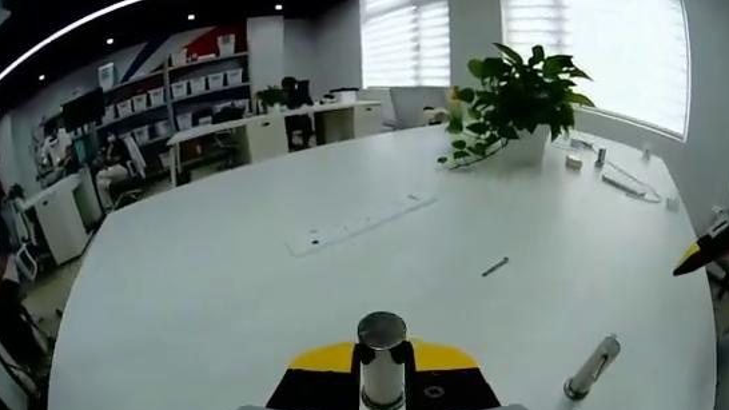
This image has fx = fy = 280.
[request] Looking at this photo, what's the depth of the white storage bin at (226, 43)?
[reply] 369.1 cm
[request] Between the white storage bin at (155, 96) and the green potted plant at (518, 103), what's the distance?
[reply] 512.0 cm
